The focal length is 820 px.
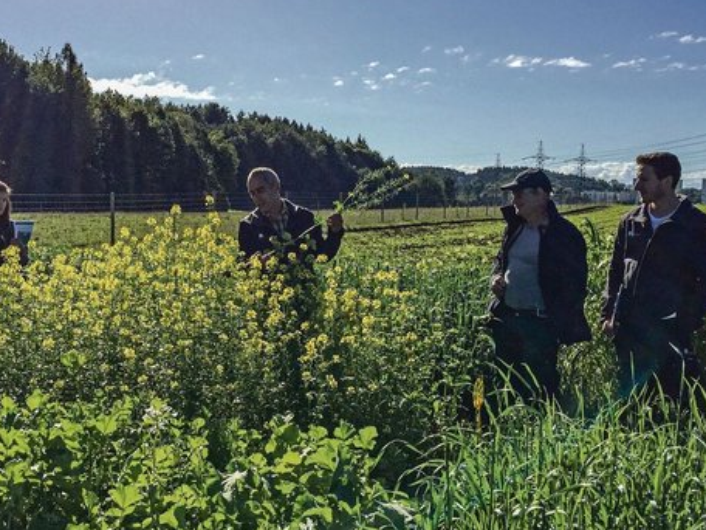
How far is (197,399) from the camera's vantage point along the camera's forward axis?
4304 mm

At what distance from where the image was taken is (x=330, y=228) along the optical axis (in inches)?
202

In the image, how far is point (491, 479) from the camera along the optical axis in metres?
2.65

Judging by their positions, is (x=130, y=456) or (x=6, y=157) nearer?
(x=130, y=456)

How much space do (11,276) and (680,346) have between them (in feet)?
13.8

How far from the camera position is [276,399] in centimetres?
423

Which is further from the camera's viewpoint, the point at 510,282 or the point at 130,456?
the point at 510,282

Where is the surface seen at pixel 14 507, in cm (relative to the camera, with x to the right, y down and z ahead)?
(-96, 69, 230)

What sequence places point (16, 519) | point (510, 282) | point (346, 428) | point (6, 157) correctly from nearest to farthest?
point (16, 519)
point (346, 428)
point (510, 282)
point (6, 157)

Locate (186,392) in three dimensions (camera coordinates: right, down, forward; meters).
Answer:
(-0.87, 0.67, 4.26)

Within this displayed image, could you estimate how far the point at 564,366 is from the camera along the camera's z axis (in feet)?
19.3

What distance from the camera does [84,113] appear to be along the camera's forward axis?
183ft

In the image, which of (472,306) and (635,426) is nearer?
(635,426)

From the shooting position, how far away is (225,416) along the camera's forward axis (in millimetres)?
4155

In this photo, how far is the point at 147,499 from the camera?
7.72 ft

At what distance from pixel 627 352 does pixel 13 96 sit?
187ft

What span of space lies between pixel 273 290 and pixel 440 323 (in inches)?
53.4

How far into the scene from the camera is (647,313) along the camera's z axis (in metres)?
4.59

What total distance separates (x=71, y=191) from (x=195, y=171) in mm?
12597

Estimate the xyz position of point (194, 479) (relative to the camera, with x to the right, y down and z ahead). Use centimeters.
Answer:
(-53, 72, 275)

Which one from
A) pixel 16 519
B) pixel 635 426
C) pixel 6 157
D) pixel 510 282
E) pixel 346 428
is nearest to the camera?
pixel 16 519

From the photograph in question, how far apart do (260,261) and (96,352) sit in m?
1.15

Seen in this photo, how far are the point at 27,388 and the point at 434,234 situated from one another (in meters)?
24.4
